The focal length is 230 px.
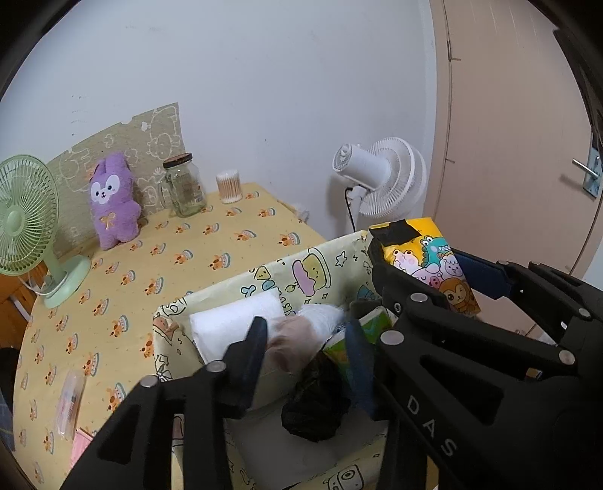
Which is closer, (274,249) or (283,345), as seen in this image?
(283,345)

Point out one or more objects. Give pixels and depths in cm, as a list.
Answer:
- fabric bin (264,279): 17.3 cm

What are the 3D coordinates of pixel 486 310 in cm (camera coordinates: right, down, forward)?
(87.2, 22.3, 84.1)

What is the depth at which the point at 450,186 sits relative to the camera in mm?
889

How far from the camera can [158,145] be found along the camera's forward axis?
44.4 cm

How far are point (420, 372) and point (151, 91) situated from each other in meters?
0.669

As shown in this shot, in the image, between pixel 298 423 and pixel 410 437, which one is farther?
pixel 298 423

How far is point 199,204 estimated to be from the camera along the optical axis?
489 millimetres

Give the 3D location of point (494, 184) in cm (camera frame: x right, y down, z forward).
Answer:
(77.9, -32.2, 67.0)

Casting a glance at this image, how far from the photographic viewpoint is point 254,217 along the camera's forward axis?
451 millimetres

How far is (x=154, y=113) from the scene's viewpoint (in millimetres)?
391

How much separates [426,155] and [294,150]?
68.3 cm

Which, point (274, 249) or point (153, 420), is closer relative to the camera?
point (153, 420)

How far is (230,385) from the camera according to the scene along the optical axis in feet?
0.223

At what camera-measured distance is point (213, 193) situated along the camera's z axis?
57.9 cm

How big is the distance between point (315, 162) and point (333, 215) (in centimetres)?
23.2

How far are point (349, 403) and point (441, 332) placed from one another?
12.9 cm

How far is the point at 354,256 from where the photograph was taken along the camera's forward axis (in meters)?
0.214
